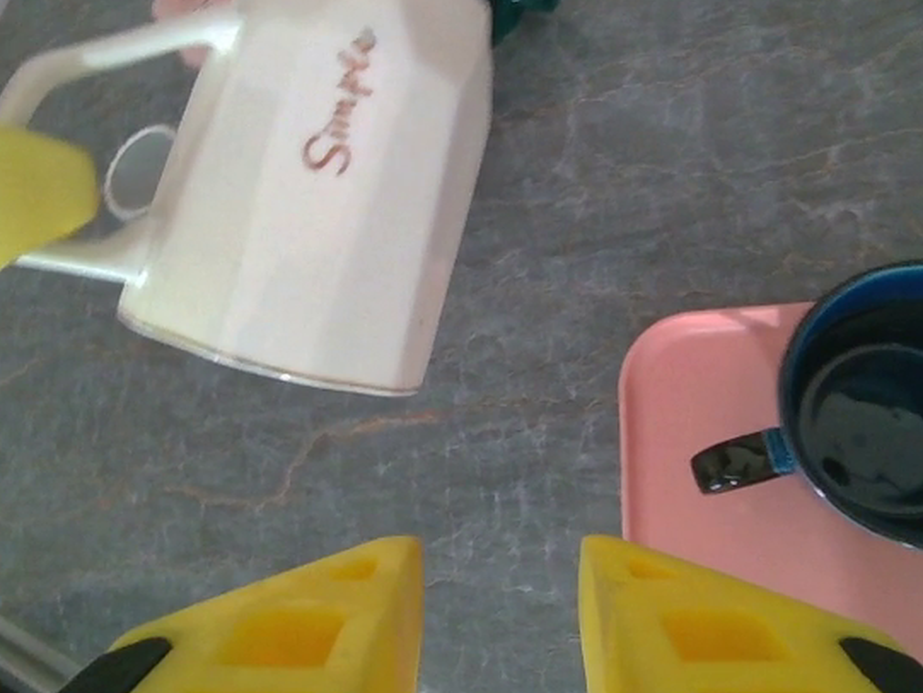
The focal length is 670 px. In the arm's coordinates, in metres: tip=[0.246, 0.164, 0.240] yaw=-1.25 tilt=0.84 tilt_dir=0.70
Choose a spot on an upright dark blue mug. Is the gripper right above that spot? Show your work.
Upright dark blue mug: at (901, 425)
Where the gripper would land: (693, 544)
Offset right in the image ≈ 0.088 m
Offset up in the image ≈ 0.046 m
Image right, in the arm's axes = (cos(yaw), sin(yaw)) = (cos(-1.25), sin(-1.25)) = (0.315, -0.949)
Image up, in the arm's axes = (-sin(yaw), cos(yaw)) = (0.949, 0.315)
Move = offset right × image right + offset up × image up = 0.088 × (0.315, -0.949) + 0.046 × (0.949, 0.315) = (0.071, -0.069) m
New position = tip + move = (0.246, 0.164) + (0.071, -0.069) = (0.317, 0.095) m
Distance to move = √(0.071² + (-0.069)²) = 0.099 m
Lined up (within 0.02 m)? 0.099 ≥ 0.02, so no
